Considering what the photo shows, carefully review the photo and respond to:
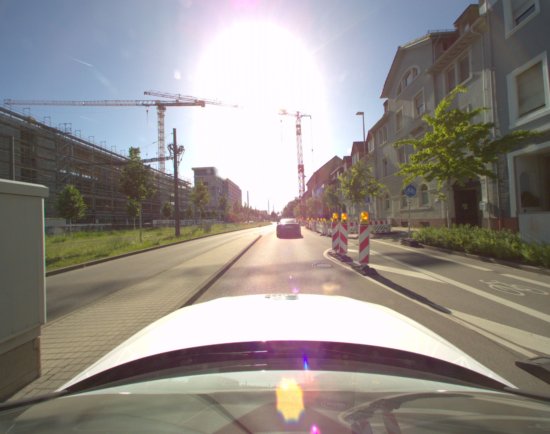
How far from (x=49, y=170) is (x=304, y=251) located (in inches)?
2118

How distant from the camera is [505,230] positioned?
7.06m

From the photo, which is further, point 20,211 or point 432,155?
point 432,155

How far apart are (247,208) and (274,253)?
45.5 metres

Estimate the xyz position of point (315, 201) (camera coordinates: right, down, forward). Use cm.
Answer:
(755, -295, 4195)

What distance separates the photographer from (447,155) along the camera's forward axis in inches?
353

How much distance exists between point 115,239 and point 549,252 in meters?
13.7

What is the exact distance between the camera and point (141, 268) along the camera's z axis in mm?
6444

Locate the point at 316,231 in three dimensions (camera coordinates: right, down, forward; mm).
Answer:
(3749, 1548, 20233)

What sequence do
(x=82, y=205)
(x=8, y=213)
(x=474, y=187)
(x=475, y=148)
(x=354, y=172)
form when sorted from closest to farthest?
(x=8, y=213) → (x=475, y=148) → (x=474, y=187) → (x=354, y=172) → (x=82, y=205)

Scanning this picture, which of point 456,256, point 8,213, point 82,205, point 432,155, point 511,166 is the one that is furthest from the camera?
point 82,205

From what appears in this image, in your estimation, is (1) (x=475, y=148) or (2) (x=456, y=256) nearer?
(2) (x=456, y=256)

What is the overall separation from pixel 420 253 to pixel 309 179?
217ft

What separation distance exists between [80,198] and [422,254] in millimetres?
33630

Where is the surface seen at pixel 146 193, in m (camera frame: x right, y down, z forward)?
(-8.97, -1.52, 13.93)

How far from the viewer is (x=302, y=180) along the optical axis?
159 feet

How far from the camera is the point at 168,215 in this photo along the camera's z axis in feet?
144

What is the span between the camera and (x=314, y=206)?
42.7 metres

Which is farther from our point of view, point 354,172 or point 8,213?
point 354,172

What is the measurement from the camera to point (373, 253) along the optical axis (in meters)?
8.11

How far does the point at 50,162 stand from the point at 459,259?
6173cm

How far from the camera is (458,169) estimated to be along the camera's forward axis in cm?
845

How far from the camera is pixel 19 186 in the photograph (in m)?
1.77
